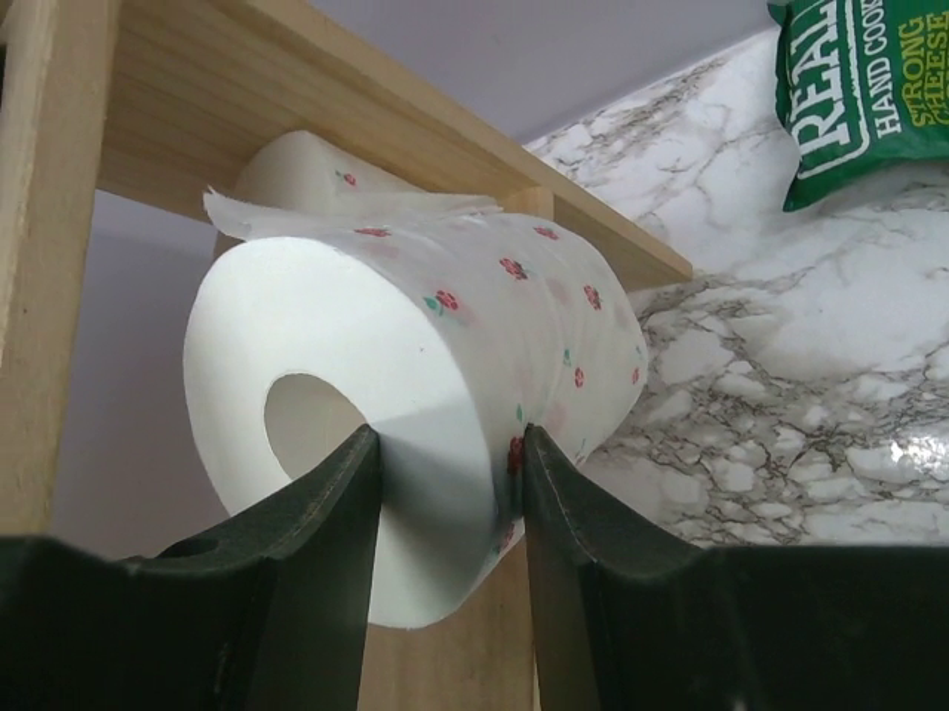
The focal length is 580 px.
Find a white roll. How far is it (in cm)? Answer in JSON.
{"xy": [447, 332], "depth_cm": 12.4}
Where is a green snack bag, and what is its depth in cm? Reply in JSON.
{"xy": [862, 62], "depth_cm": 35.0}
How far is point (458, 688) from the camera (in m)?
0.300
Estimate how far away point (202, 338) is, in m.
0.160
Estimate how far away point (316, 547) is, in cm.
7.9
